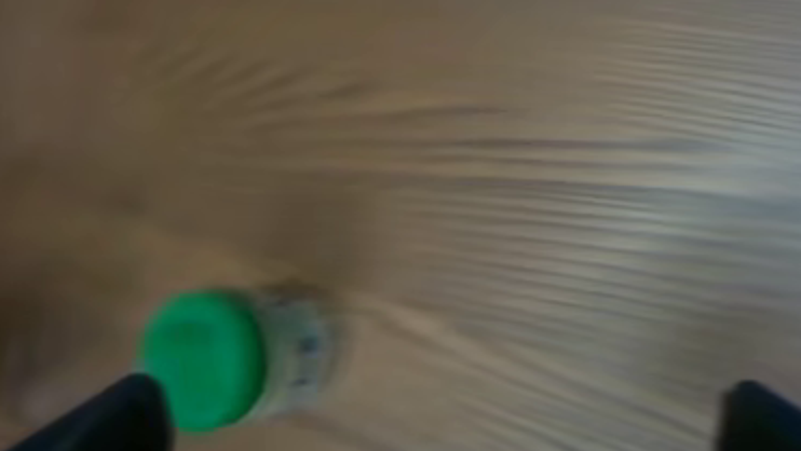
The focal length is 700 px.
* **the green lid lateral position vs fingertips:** 118mm to the left
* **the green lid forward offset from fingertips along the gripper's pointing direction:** 191mm
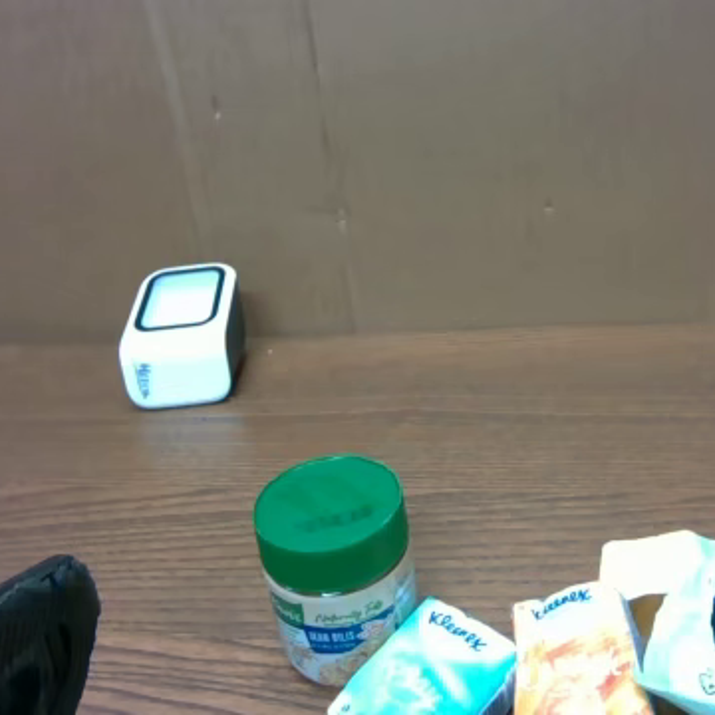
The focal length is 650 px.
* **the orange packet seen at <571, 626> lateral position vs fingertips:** 67mm to the right
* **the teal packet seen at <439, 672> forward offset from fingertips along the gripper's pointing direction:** 110mm
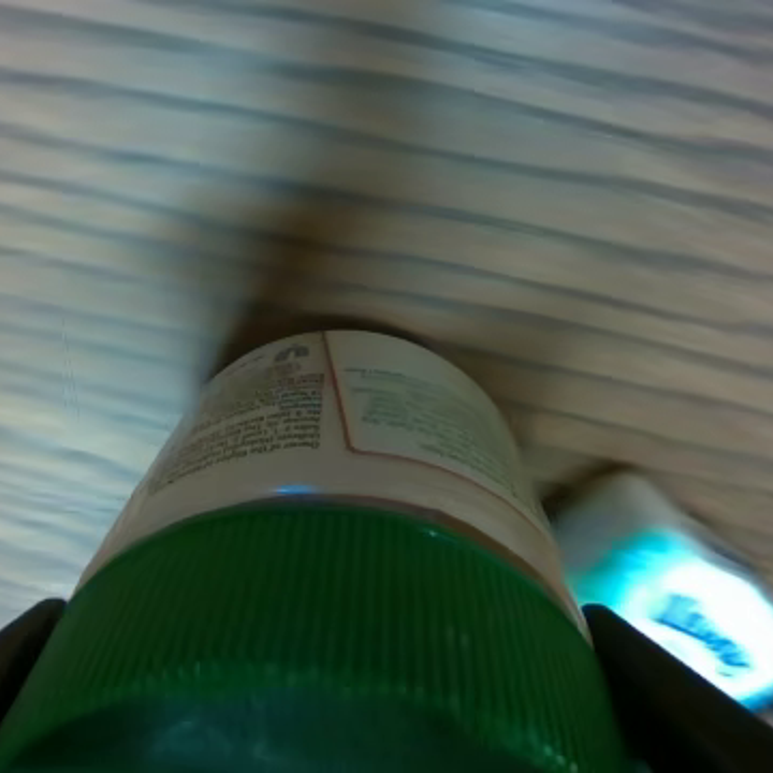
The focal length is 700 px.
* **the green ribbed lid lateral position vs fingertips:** 2mm to the left
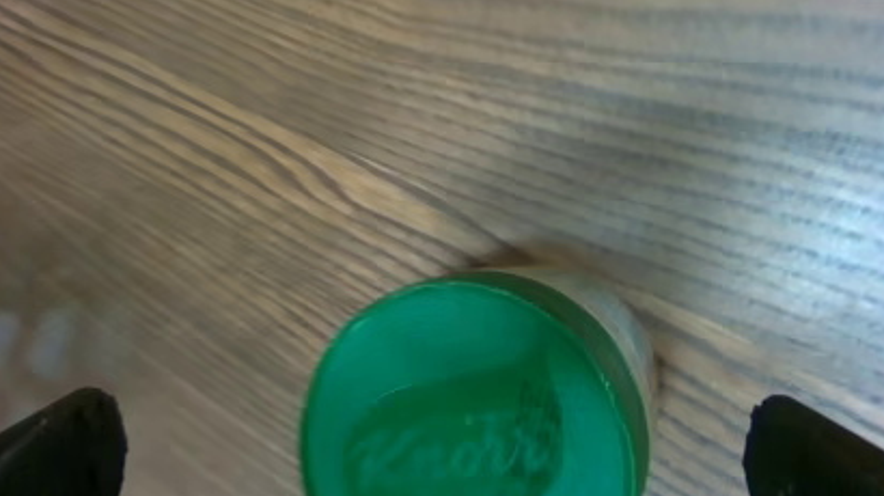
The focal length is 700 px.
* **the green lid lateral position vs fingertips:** 7mm to the right
